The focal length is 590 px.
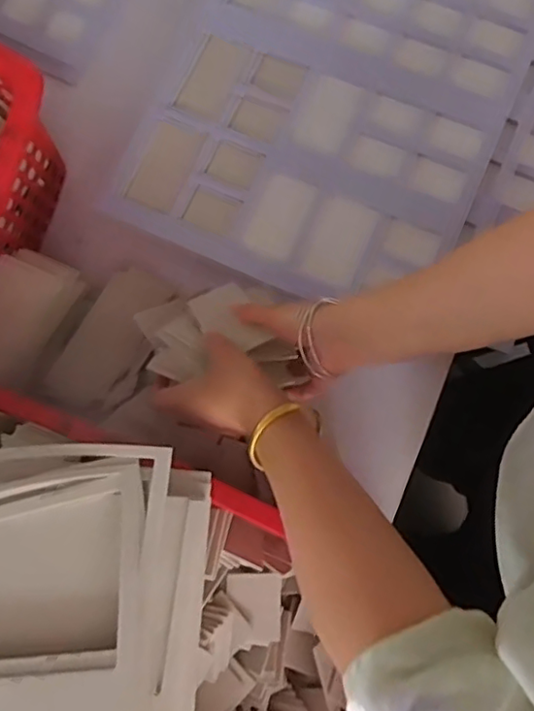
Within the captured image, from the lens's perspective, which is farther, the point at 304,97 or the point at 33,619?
the point at 304,97

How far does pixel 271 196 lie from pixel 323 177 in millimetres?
58

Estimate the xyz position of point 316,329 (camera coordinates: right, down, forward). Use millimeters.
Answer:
(42, -23, 469)

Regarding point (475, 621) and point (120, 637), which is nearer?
point (475, 621)

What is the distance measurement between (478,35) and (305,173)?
23.8 cm

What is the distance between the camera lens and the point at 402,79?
58.6 centimetres

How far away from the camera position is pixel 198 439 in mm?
584

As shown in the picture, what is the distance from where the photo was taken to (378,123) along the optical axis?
58.2 centimetres

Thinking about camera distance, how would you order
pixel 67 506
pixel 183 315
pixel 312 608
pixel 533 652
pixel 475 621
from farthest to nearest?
1. pixel 183 315
2. pixel 67 506
3. pixel 312 608
4. pixel 475 621
5. pixel 533 652

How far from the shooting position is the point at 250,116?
59.8 cm

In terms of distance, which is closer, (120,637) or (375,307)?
(120,637)

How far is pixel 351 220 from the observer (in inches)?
22.80

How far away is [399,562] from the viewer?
1.238ft

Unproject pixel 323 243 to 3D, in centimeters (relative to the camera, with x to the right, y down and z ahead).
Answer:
(6.0, -11.5, 58.2)

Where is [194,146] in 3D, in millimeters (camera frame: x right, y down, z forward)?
(-73, -220, 606)

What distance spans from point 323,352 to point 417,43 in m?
0.369

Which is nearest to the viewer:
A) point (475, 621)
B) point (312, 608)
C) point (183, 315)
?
point (475, 621)

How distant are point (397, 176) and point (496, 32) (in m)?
0.197

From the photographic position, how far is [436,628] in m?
0.317

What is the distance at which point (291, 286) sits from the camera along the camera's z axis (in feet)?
1.881

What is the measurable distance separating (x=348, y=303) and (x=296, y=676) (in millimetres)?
332

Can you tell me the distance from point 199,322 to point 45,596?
254 mm

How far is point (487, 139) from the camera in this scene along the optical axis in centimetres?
56.8
